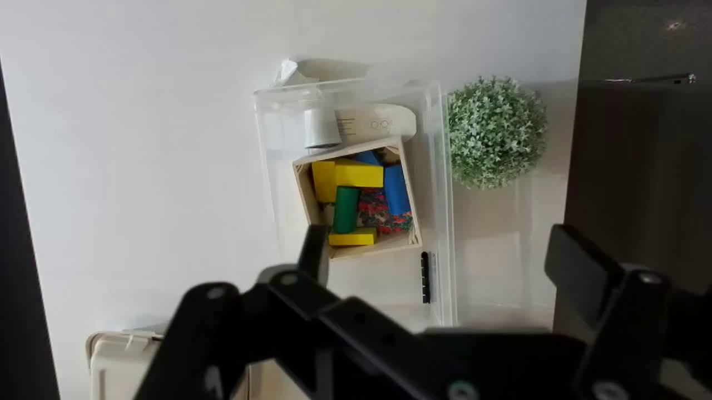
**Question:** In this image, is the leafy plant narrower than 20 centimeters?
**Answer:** yep

